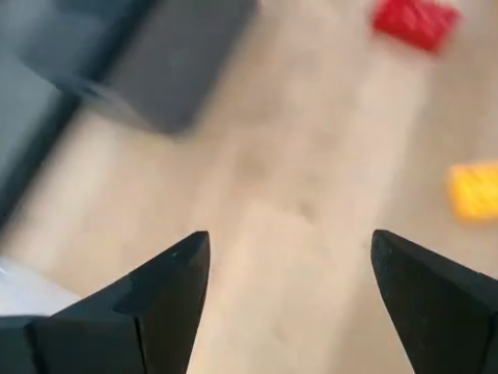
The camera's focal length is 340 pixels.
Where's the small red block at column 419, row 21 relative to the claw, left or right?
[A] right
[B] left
[A] right

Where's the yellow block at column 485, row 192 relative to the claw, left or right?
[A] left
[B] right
[B] right

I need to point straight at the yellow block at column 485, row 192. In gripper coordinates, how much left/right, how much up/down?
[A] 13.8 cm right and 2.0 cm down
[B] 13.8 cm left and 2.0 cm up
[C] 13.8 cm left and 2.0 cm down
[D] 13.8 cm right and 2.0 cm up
[A] 13.8 cm right and 2.0 cm down

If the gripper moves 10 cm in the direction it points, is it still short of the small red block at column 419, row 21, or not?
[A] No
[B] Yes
[B] Yes

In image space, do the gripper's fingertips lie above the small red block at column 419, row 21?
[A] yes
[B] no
[B] no

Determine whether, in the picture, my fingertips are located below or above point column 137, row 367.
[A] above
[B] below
[A] above

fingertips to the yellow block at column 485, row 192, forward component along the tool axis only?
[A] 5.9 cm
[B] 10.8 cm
[B] 10.8 cm

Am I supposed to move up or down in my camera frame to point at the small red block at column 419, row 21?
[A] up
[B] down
[A] up

